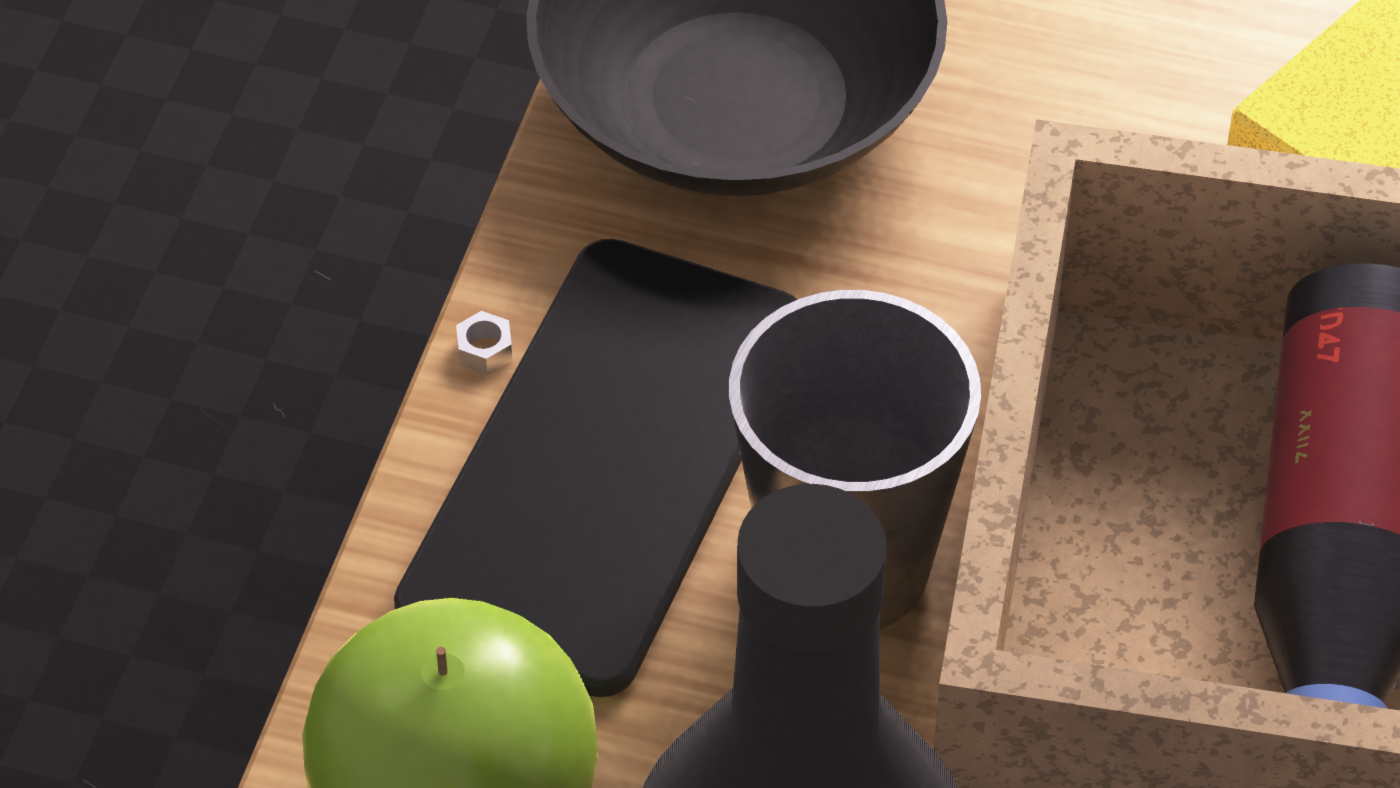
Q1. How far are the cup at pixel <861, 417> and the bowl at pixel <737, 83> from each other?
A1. About 17 centimetres.

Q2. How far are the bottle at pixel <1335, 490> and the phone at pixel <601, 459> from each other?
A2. About 22 centimetres.

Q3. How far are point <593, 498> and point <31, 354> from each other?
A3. About 108 centimetres.

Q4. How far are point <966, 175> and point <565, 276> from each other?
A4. About 13 centimetres.

